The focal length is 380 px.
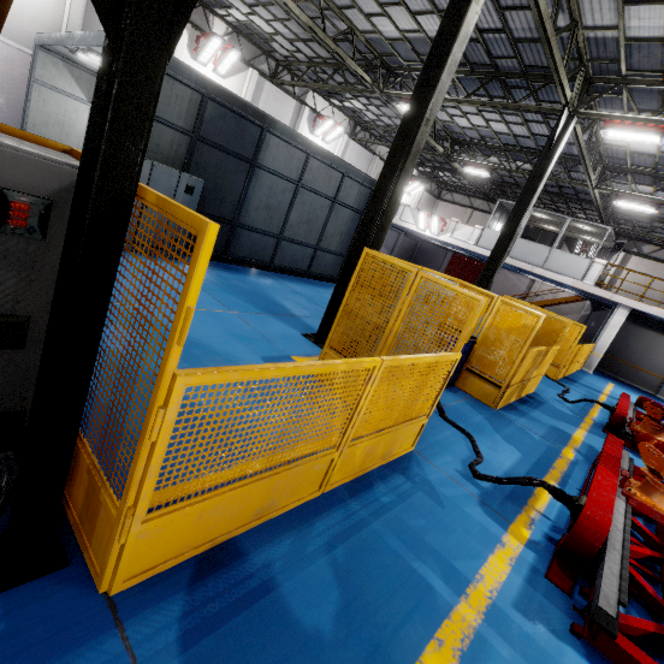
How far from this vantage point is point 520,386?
381 inches

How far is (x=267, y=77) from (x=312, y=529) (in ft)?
75.7

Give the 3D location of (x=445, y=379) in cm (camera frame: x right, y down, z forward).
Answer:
(145, 60, 508)

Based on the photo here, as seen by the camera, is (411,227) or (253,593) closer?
(253,593)

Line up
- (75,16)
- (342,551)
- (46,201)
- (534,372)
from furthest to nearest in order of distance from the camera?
(75,16), (534,372), (342,551), (46,201)

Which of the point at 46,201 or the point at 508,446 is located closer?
the point at 46,201

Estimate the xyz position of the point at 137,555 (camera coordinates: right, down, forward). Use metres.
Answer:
(-1.17, 1.33, 2.29)

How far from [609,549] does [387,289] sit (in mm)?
3836

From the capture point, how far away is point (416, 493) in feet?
14.7

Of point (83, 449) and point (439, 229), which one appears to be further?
point (439, 229)

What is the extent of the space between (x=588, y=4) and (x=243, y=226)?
33.7 ft

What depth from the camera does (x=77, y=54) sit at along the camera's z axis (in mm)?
10651

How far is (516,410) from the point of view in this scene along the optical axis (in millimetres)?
9151

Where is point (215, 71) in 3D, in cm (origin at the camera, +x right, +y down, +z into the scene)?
(-565, -1263, 1800)

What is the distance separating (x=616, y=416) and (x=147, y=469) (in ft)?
39.7

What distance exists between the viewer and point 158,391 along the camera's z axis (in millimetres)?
1869

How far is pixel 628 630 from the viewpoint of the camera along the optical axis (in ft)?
11.9

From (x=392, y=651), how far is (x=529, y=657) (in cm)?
121

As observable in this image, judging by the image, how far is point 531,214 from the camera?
74.3 ft

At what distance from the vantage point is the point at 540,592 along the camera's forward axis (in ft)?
12.4

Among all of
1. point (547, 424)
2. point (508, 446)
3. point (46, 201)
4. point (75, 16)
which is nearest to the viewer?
point (46, 201)

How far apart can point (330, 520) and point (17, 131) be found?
12.7ft

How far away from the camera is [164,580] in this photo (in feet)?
8.05
